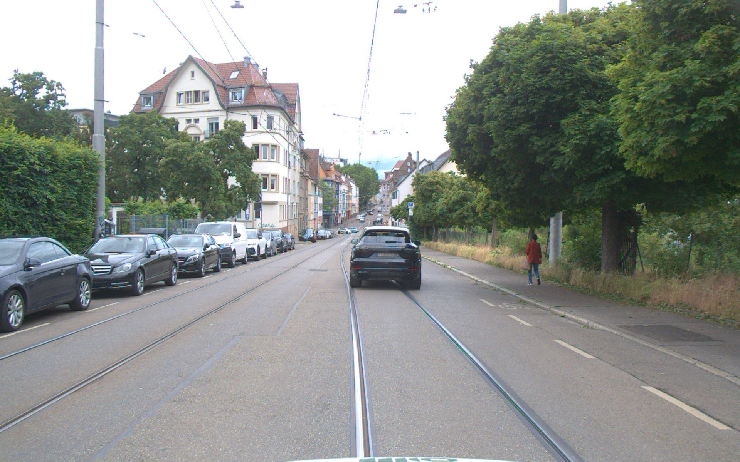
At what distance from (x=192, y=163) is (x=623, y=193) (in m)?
33.4

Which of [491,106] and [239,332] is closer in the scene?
[239,332]

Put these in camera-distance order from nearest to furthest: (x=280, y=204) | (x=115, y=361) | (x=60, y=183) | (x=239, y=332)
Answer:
(x=115, y=361) < (x=239, y=332) < (x=60, y=183) < (x=280, y=204)

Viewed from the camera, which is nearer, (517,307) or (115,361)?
(115,361)

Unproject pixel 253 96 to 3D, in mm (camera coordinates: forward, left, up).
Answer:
(71830, 14187, 14366)

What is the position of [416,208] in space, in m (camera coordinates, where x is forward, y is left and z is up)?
(57.26, -3.71, 1.66)

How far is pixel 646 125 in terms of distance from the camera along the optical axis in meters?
9.66

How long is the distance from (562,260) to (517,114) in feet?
29.2

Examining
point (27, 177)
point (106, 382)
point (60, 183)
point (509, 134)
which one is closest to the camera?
point (106, 382)

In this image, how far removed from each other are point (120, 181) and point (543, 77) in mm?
45066

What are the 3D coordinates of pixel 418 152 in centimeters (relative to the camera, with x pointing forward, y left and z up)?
(7701, -523, 884)

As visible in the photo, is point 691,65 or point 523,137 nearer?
point 691,65

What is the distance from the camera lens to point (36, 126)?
58.4 metres

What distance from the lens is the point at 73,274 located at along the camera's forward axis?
1159cm

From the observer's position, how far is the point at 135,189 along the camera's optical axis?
5582cm

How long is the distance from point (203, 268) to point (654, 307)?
46.6 ft

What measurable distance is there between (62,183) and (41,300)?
33.1ft

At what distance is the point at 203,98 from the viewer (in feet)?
243

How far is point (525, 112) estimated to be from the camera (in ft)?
47.9

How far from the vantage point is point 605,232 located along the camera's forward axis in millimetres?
17522

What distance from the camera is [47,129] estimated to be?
5891 centimetres

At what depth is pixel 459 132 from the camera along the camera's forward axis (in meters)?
17.6

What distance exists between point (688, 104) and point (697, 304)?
5326 mm
